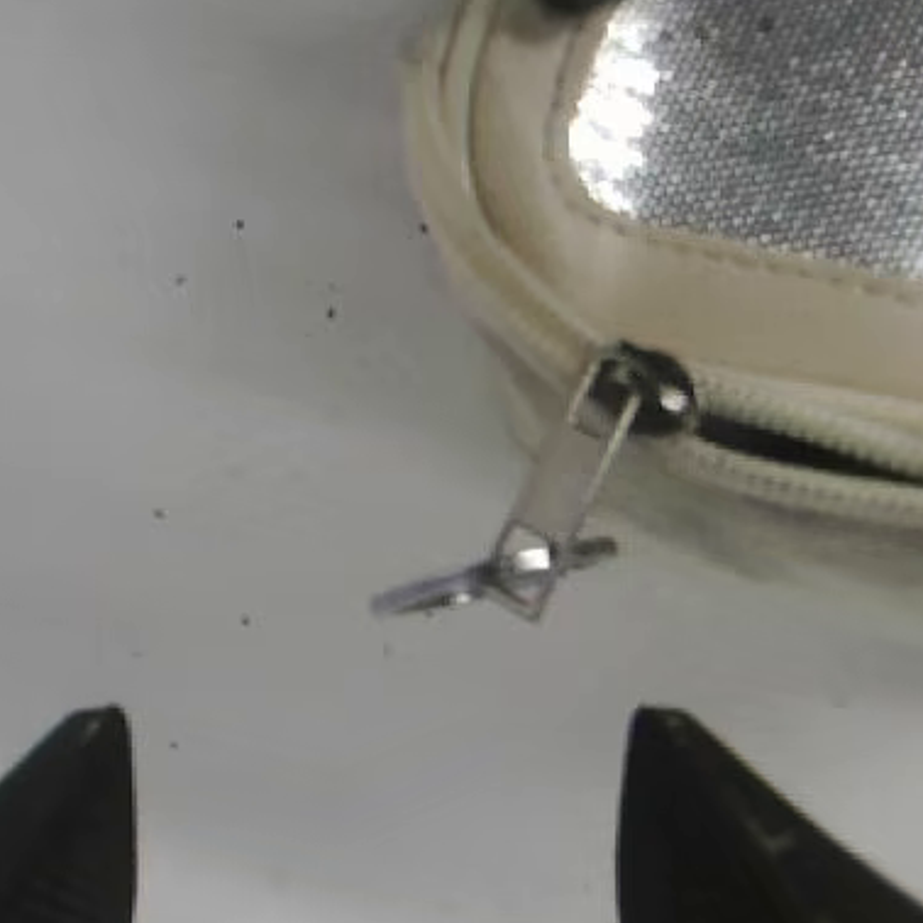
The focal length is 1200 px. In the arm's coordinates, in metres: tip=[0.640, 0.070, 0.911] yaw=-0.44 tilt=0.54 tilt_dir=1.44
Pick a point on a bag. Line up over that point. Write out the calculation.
Bag: at (775, 213)
Where the gripper would land: (476, 712)
Offset right in the picture ≈ 0.044 m
Offset up in the picture ≈ 0.062 m
Picture right, in the arm's axes = (cos(yaw), sin(yaw)) = (cos(-0.44), sin(-0.44)) = (0.905, -0.426)
Picture up, in the arm's axes = (-sin(yaw), cos(yaw)) = (0.426, 0.905)
Move = offset right × picture right + offset up × picture up = 0.044 × (0.905, -0.426) + 0.062 × (0.426, 0.905) = (0.066, 0.037) m
Goal = tip + move = (0.640, 0.070) + (0.066, 0.037) = (0.706, 0.107) m
Distance to move = √(0.066² + 0.037²) = 0.076 m
Lined up before moving (within 0.02 m)? 0.076 ≥ 0.02, so no
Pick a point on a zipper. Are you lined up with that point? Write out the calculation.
Zipper: at (743, 438)
Where the gripper would land: (476, 712)
Offset right in the picture ≈ 0.040 m
Offset up in the picture ≈ 0.037 m
Picture right, in the arm's axes = (cos(yaw), sin(yaw)) = (cos(-0.44), sin(-0.44)) = (0.905, -0.426)
Picture up, in the arm's axes = (-sin(yaw), cos(yaw)) = (0.426, 0.905)
Move = offset right × picture right + offset up × picture up = 0.040 × (0.905, -0.426) + 0.037 × (0.426, 0.905) = (0.052, 0.016) m
Goal = tip + move = (0.640, 0.070) + (0.052, 0.016) = (0.692, 0.086) m
Distance to move = √(0.052² + 0.016²) = 0.054 m
Lined up (within 0.02 m)? 0.054 ≥ 0.02, so no
